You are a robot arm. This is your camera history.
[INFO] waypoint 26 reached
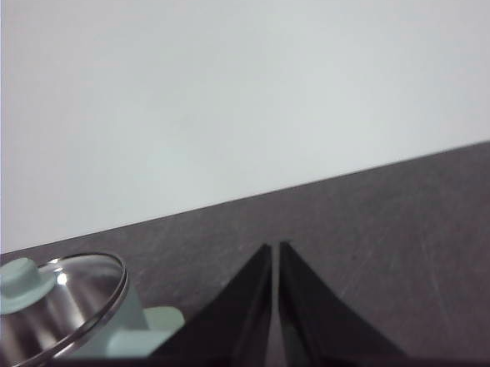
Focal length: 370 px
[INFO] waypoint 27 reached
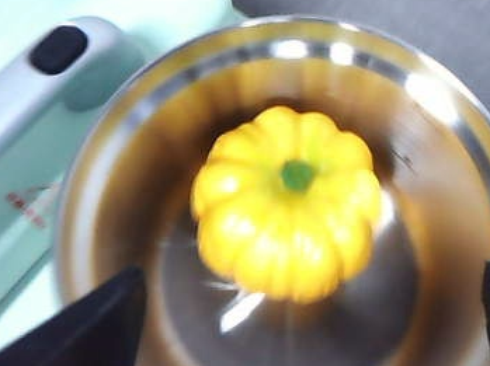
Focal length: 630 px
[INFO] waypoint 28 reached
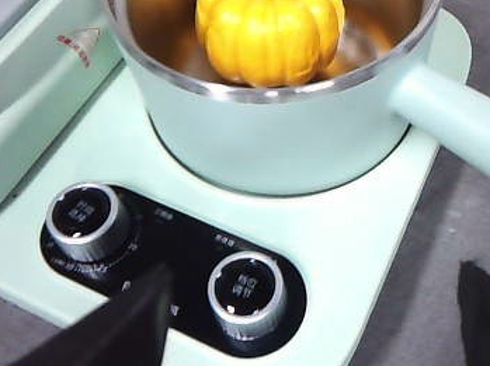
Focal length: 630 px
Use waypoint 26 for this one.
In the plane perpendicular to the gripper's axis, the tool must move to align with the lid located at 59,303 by 206 millimetres left and 183 millimetres down.
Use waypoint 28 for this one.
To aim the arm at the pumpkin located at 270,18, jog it 21 millimetres left and 11 millimetres up.
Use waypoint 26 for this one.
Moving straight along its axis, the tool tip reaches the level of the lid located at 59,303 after 187 millimetres.
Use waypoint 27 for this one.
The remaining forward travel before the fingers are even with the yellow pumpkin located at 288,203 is 114 millimetres.
